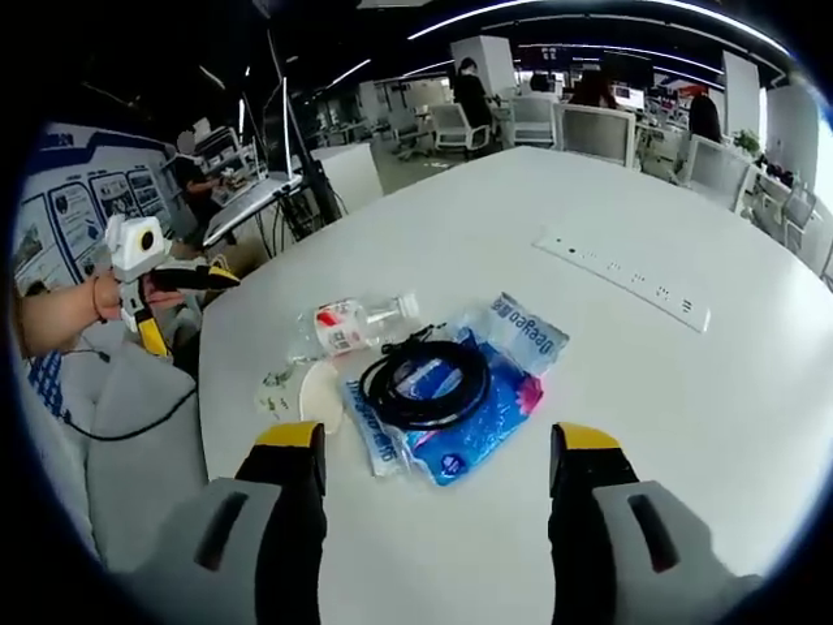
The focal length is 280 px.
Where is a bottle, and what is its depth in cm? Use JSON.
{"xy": [342, 326], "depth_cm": 28.3}
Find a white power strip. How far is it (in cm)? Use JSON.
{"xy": [655, 292], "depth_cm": 28.2}
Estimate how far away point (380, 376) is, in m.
0.254
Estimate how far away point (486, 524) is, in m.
0.159
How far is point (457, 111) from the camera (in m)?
2.445
